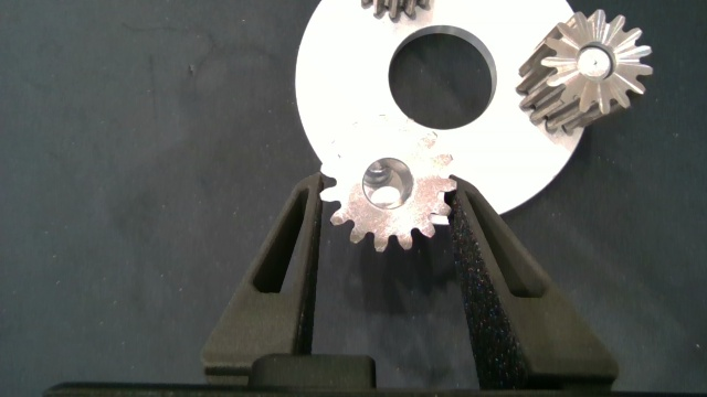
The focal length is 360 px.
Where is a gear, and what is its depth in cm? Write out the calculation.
Position in the image: (580, 72)
Endpoints: (558, 25), (605, 115)
Size in the image = sqrt((605 - 558)^2 + (115 - 25)^2) = 102 px
True size ≈ 4.1 cm
Distance = focal length * true size / size in the image = 360 * 4.1 / 102 = 14.5 cm
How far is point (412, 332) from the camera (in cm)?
17.3
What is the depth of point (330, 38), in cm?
18.0
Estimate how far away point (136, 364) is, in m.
0.17
